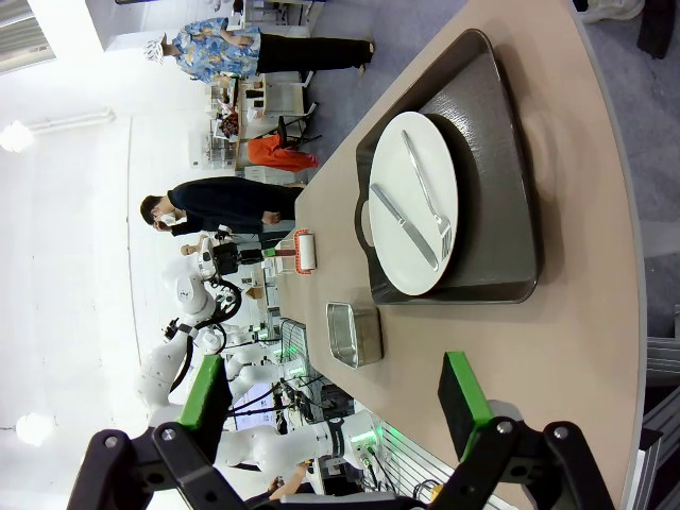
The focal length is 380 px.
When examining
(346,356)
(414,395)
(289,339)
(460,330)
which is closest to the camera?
(460,330)

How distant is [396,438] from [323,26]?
3.937 meters

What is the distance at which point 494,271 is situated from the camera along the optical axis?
399 millimetres

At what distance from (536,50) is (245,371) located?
7.032 ft

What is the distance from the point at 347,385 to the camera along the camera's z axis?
93.4cm

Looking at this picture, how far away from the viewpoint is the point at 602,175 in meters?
0.257

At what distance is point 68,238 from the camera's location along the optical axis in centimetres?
365.8

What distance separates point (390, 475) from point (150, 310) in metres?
3.761

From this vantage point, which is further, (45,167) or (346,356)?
(45,167)

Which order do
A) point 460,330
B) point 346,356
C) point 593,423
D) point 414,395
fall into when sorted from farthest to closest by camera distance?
point 346,356 > point 414,395 > point 460,330 > point 593,423

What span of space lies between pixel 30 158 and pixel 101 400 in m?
3.049

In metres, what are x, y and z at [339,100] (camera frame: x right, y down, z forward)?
(-0.017, -1.485, 3.335)

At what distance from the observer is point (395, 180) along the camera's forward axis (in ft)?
1.900

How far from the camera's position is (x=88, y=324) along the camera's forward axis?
3681 millimetres

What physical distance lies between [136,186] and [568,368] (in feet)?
15.326

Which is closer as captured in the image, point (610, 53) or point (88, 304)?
point (610, 53)

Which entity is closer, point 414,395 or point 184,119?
point 414,395

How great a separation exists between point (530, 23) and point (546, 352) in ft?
1.069

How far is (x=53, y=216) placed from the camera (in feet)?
11.786

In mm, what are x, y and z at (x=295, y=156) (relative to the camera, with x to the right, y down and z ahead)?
(-500, -1152, 4101)

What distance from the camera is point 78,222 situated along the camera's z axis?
371.5 cm

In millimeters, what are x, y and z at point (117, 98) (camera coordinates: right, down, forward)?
(-2707, -1973, 3800)

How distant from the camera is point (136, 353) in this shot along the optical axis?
3.884 m
